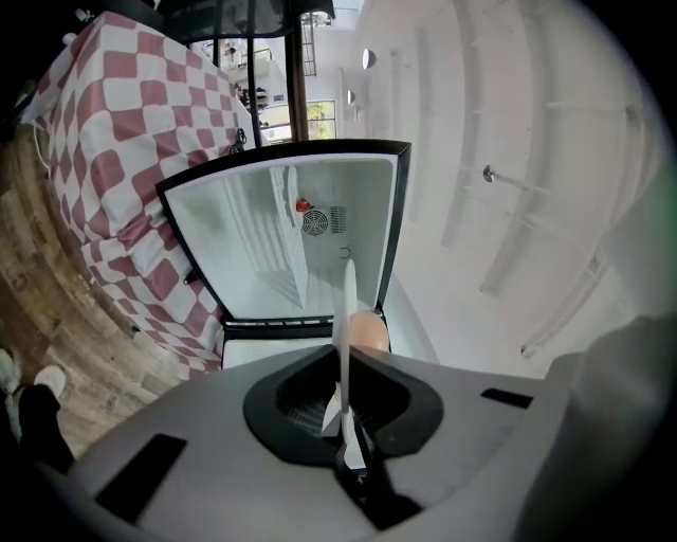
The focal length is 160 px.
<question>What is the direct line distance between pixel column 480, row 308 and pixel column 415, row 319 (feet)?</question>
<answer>Approx. 3.4 feet</answer>
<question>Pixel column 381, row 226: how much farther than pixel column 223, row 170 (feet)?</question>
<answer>Approx. 0.3 feet</answer>
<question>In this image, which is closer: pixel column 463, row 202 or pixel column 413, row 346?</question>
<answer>Pixel column 413, row 346</answer>
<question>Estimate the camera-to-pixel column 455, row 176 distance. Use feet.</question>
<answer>Approx. 6.7 feet</answer>
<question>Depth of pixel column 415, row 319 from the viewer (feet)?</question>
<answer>Approx. 6.3 feet</answer>
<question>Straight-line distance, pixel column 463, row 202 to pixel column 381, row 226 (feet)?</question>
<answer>Approx. 9.3 feet</answer>
